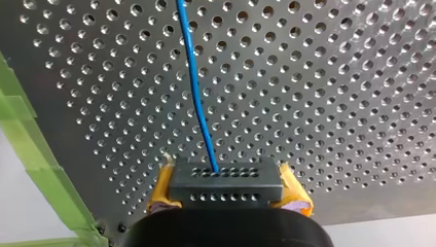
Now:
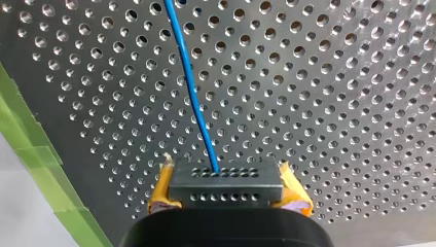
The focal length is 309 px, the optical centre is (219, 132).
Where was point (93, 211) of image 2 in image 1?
[68, 171]
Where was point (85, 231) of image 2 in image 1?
[60, 192]
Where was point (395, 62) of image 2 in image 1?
[389, 26]
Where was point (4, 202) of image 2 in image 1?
out of view
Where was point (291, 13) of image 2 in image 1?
out of view
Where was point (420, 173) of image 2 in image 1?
[402, 146]
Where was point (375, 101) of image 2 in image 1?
[366, 68]
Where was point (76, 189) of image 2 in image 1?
[51, 147]
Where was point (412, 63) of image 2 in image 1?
[406, 29]
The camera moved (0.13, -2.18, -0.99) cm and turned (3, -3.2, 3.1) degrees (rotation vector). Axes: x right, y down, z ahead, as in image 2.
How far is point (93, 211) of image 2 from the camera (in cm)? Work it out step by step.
Same point in image 1: (68, 171)
Lens distortion: small
Without the rotation = (68, 171) rotated by (-3, 3.2, -3.1) degrees = (90, 194)
Parallax in y = 194 - 211 = -17 px
Pixels from centre = 194 - 132 = 62 px
Depth = (focal length · move down - pixels from centre · move ahead) / parallax = (309 · (-2.18) - 62 · (-0.99)) / (-17) = (-673.62 - (-61.38)) / (-17) = -612.24 / (-17) = 36.0 cm
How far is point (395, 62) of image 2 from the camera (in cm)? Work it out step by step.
Same point in image 1: (389, 26)
Lens distortion: small
Without the rotation = (389, 26) rotated by (-3, 3.2, -3.1) degrees = (403, 31)
Parallax in y = 31 - 62 = -31 px
Pixels from centre = 31 - 132 = -101 px
Depth = (focal length · move down - pixels from centre · move ahead) / parallax = (309 · (-2.18) - (-101) · (-0.99)) / (-31) = (-673.62 - 99.99) / (-31) = -773.61 / (-31) = 25.0 cm
